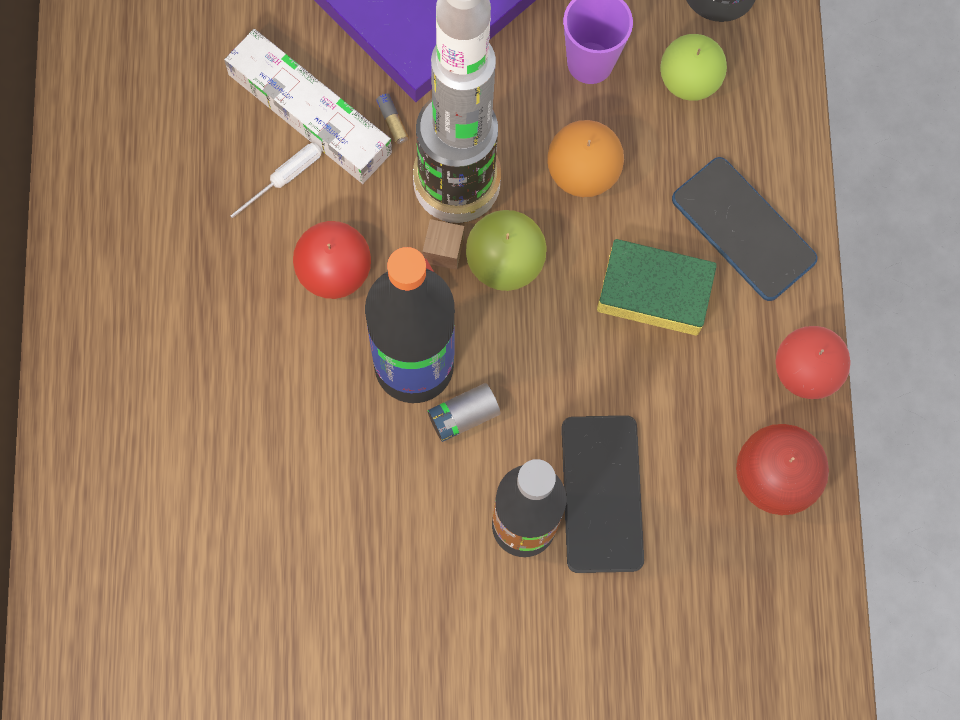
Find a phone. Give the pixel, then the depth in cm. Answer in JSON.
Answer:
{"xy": [602, 494], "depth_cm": 155.4}

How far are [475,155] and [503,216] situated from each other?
9.0cm

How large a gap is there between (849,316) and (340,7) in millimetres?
924

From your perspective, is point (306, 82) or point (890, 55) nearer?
point (306, 82)

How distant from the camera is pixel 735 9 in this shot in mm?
1668

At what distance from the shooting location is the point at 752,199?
1.633 meters

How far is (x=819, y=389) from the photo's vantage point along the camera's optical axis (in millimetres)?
1543

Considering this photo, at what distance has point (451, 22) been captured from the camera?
50.10 inches

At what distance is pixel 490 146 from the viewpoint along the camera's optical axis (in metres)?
1.498

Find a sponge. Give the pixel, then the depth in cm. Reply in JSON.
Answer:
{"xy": [657, 287], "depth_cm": 158.0}

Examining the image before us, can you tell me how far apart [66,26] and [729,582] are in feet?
2.796

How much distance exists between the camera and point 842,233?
7.505 feet

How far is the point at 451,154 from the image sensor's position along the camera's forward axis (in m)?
1.493

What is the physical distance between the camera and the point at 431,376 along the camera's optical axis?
4.922 ft

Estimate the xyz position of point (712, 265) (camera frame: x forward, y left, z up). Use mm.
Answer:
(1586, -221, 90)

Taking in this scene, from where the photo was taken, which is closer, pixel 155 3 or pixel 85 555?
pixel 85 555

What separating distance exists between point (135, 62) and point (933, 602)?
1.216 m

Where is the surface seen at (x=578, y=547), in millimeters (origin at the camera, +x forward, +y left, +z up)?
(1541, -91, -173)

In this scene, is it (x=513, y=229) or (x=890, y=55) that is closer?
(x=513, y=229)
